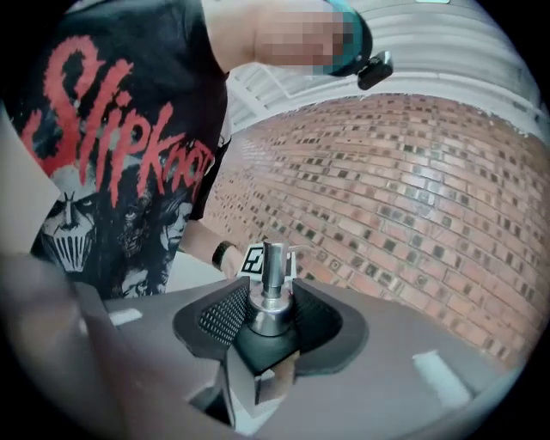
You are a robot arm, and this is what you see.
Note to self: check how much farther the surface at (308, 96) is from the camera than the surface at (185, 306). -> 41.6 inches.
Say whether the soap dispenser at pixel (268, 320) sits closer to the lens than the surface at (234, 268) does. -> Yes.
Who's farther from the camera here, the surface at (311, 271) or the surface at (318, 296)? -> The surface at (311, 271).
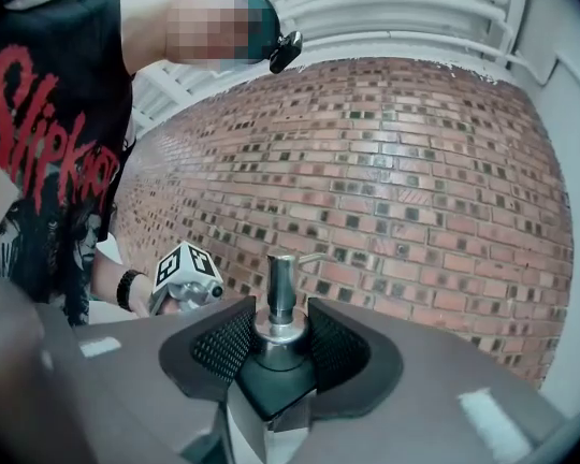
Note to self: check how much farther the surface at (392, 83) is from the camera than the black soap dispenser at pixel (281, 321). -> 17.5 inches.
Say whether the surface at (207, 238) sits closer to the lens than the surface at (260, 250) does. -> No.
Who's farther from the camera here, the surface at (206, 132) or the surface at (263, 316)? -> The surface at (206, 132).
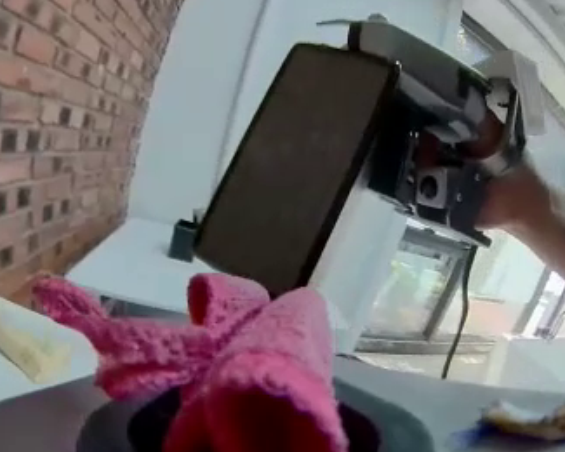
Note to self: check how much farther the surface at (219, 66) is from the camera than the surface at (132, 244). -> 7.4 inches.
Say whether the surface at (492, 61) sits closer to the lens than the surface at (87, 141) does. -> Yes.
Who's farther from the camera here, the surface at (228, 219) or the surface at (126, 46)? -> The surface at (126, 46).
